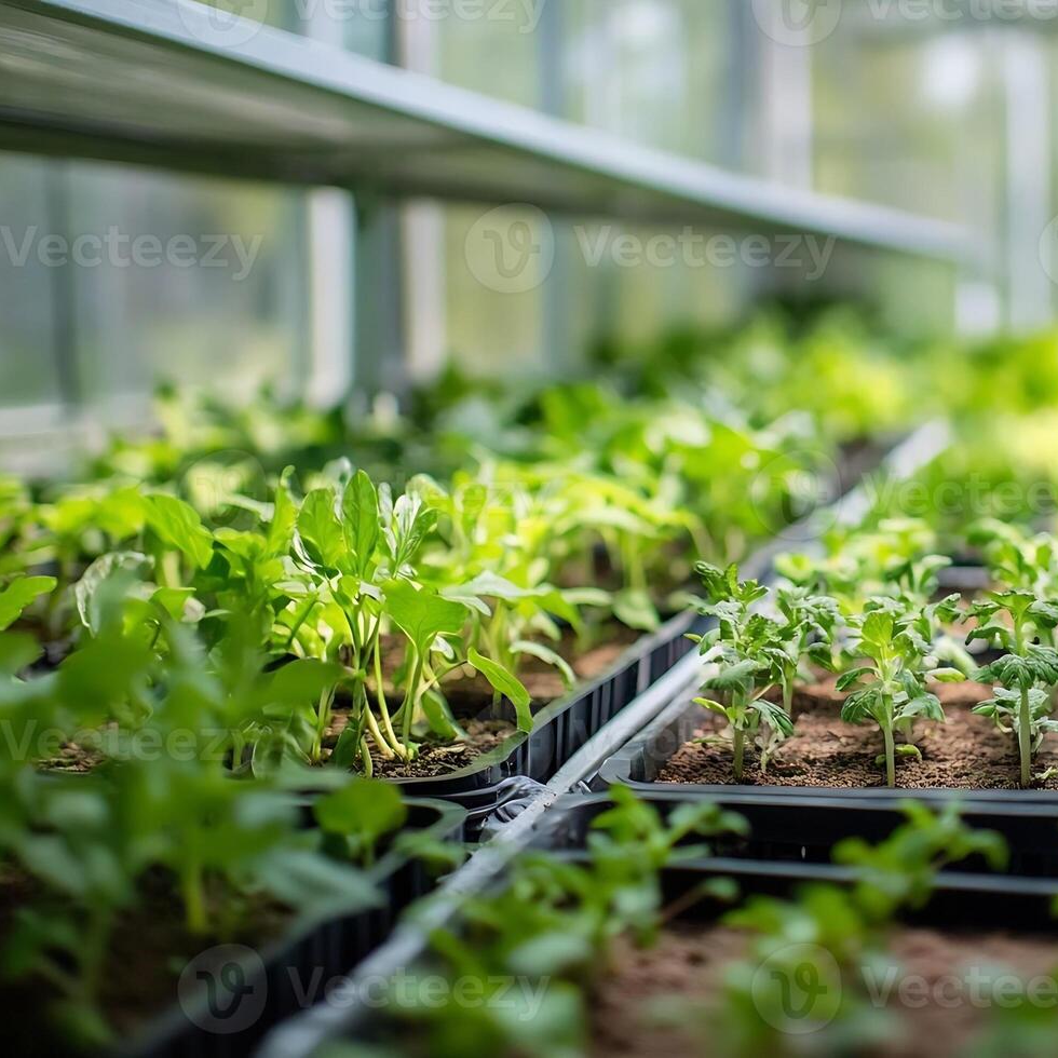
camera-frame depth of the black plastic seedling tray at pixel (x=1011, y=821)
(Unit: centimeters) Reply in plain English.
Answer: The black plastic seedling tray at pixel (x=1011, y=821) sits 75.8 cm from the camera.
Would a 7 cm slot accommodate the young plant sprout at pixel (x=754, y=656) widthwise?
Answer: Yes.
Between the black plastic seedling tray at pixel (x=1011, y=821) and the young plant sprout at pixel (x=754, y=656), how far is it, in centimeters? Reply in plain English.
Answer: The young plant sprout at pixel (x=754, y=656) and the black plastic seedling tray at pixel (x=1011, y=821) sit about 13.5 cm from each other.
